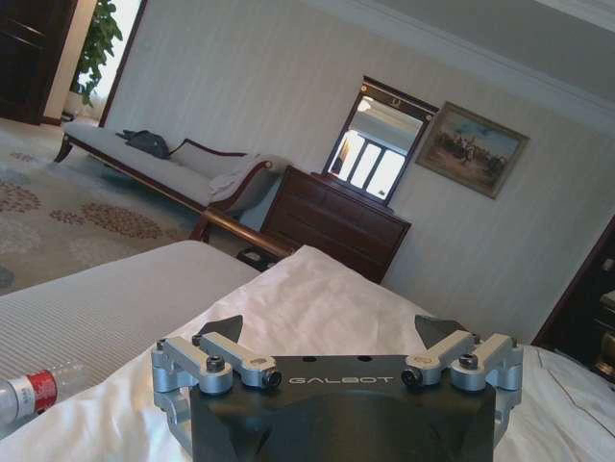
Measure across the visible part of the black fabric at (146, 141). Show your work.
Physical size ≈ 48.8 cm
Edges: (123, 131), (168, 150)
Size in pixels = √((168 − 123)² + (150 − 131)²) = 49 px
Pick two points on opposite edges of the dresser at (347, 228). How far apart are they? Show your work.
Physical size ≈ 113.0 cm
Edges: (275, 197), (397, 250)
Size in pixels = √((397 − 275)² + (250 − 197)²) = 133 px
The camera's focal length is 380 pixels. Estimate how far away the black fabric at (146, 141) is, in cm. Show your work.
Depth = focal length × physical size ÷ size in pixels = 380 × 48.8 ÷ 49 = 378.4 cm
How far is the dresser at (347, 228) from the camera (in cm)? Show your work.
Depth = focal length × physical size ÷ size in pixels = 380 × 113.0 ÷ 133 = 322.9 cm
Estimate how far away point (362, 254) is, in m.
3.237
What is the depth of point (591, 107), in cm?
322.3
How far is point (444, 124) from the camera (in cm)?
342.5
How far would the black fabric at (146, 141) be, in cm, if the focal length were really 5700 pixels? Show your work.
Depth = focal length × physical size ÷ size in pixels = 5700 × 48.8 ÷ 49 = 5676.7 cm
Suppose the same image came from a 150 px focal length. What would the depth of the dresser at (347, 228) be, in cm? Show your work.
Depth = focal length × physical size ÷ size in pixels = 150 × 113.0 ÷ 133 = 127.4 cm
